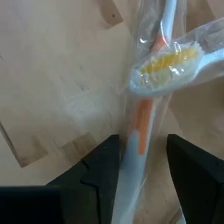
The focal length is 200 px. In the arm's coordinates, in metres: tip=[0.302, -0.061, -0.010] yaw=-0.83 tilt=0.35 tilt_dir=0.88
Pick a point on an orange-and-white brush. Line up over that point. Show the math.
Orange-and-white brush: at (145, 118)
Spot straight below the gripper: (147, 145)
Error right in the picture ~ -0.002 m
Error up in the picture ~ 0.014 m
Picture right, in the arm's axes = (cos(yaw), sin(yaw)) = (cos(-0.83), sin(-0.83)) = (0.675, -0.738)
Picture up, in the arm's axes = (-sin(yaw), cos(yaw)) = (0.738, 0.675)
Move = error right * picture right + error up * picture up = -0.002 * (0.675, -0.738) + 0.014 * (0.738, 0.675) = (0.009, 0.011) m
Target = tip + move = (0.302, -0.061) + (0.009, 0.011) = (0.311, -0.050) m
Length of the move = sqrt(0.009**2 + 0.011**2) = 0.014 m
Lined up before the move (within 0.02 m)? 0.014 < 0.02, so yes
